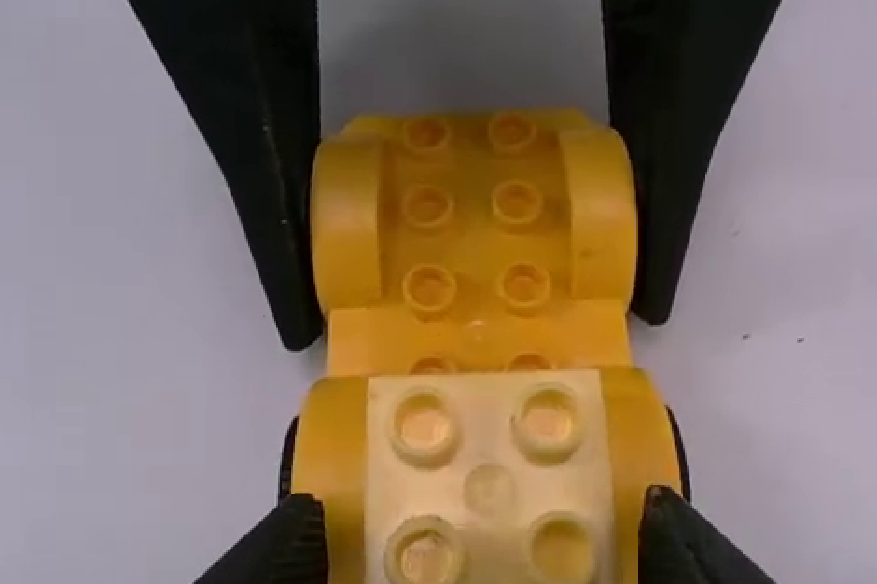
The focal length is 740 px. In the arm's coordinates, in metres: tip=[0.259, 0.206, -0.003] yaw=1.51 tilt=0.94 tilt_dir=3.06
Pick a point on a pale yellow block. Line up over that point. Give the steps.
Pale yellow block: at (491, 491)
Spot straight below the gripper: (481, 532)
Gap right in the picture ≈ 0.002 m
Gap up in the picture ≈ 0.004 m
Picture right, in the arm's axes = (cos(yaw), sin(yaw)) = (cos(1.51), sin(1.51)) = (0.061, 0.998)
Picture up, in the arm's axes = (-sin(yaw), cos(yaw)) = (-0.998, 0.061)
Move = gap right · picture right + gap up · picture up = 0.002 · (0.061, 0.998) + 0.004 · (-0.998, 0.061) = (-0.004, 0.002) m
Target = tip + move = (0.259, 0.206) + (-0.004, 0.002) = (0.255, 0.208) m
Length of the move = √((-0.004)² + 0.002²) = 0.004 m
Lined up already (within 0.02 m)? 0.004 < 0.02, so yes
